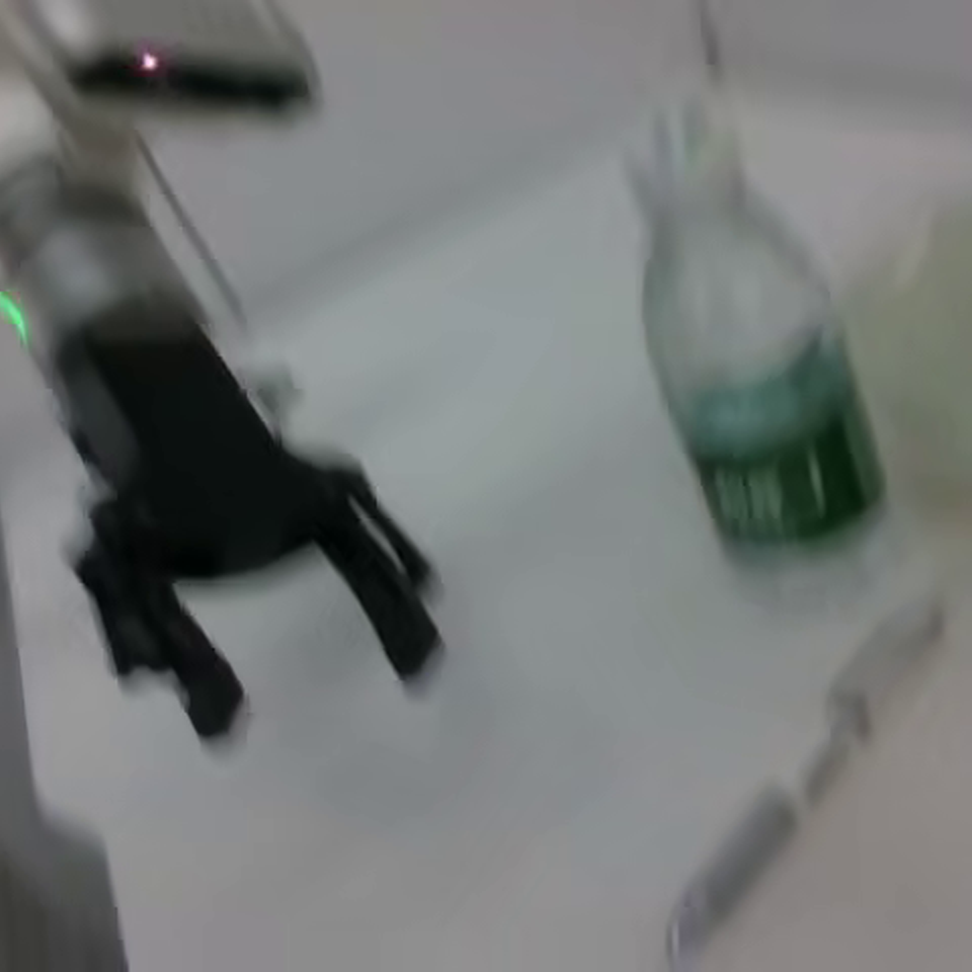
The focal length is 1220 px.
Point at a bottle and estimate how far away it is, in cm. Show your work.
Position in the image: (740, 318)
Edges: (658, 376), (837, 317)
Size in pixels = sqrt((837 - 658)^2 + (376 - 317)^2) = 188 px
Real size ≈ 5.8 cm
Distance from the camera = focal length * real size / size in pixels = 1220 * 5.8 / 188 = 37.6 cm
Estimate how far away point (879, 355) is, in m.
0.550
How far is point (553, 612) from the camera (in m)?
0.495
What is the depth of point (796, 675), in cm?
41.5
